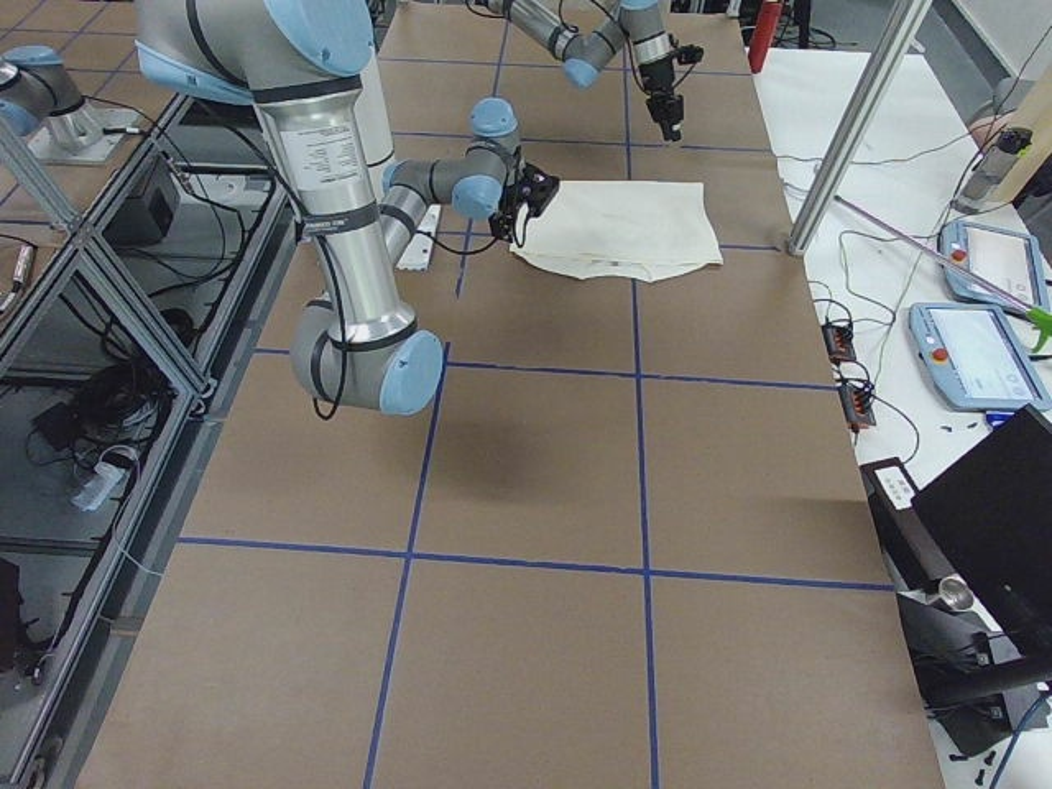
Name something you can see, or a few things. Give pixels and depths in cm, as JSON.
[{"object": "black monitor", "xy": [990, 512], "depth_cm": 86.5}, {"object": "black aluminium frame rail", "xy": [81, 712], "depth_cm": 164.1}, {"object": "black labelled box", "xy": [916, 558], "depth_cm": 107.4}, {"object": "steel cup", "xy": [955, 592], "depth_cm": 106.5}, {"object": "green tipped grabber stick", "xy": [1041, 319], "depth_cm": 134.6}, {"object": "red fire extinguisher", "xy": [765, 30], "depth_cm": 200.6}]
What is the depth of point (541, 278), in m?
1.395
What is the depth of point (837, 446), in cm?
114.7
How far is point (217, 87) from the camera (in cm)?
65.3
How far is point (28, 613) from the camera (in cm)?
166.2
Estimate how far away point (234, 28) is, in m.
0.595
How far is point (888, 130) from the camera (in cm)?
192.4
